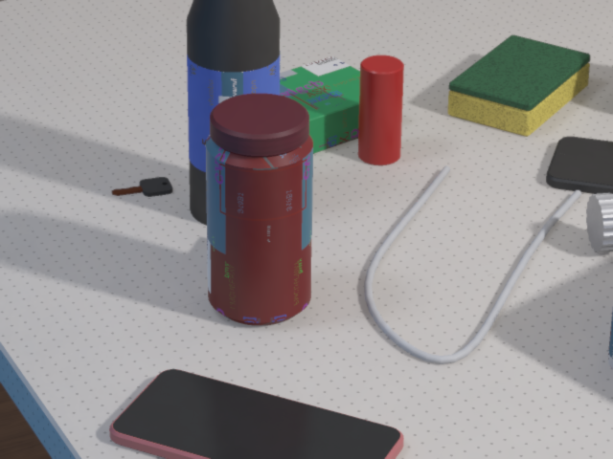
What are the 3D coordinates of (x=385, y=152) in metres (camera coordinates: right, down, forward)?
(0.055, -0.054, 1.472)

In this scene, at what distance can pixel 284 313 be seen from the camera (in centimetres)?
128.7

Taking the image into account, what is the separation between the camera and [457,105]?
5.043ft

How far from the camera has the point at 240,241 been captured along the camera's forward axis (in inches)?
49.58

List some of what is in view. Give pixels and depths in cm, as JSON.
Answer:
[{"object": "phone", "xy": [242, 425], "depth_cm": 118.7}, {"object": "cylinder", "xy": [380, 110], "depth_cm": 145.5}]

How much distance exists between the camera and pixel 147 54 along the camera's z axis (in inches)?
64.36

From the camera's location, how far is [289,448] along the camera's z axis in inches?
45.96

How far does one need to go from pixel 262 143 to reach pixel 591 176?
1.026 feet

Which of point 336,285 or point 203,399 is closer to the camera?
point 203,399

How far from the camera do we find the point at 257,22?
1.331m

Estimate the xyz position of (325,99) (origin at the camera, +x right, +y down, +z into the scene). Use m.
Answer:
(0.013, -0.092, 1.504)

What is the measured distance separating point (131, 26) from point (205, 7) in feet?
1.173

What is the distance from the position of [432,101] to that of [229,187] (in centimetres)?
35.7

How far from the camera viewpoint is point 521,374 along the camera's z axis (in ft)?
4.100

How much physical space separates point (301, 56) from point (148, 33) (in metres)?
0.127

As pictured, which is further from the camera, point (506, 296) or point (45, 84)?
point (45, 84)

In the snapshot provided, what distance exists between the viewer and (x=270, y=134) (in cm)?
122.8

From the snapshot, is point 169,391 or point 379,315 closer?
point 169,391
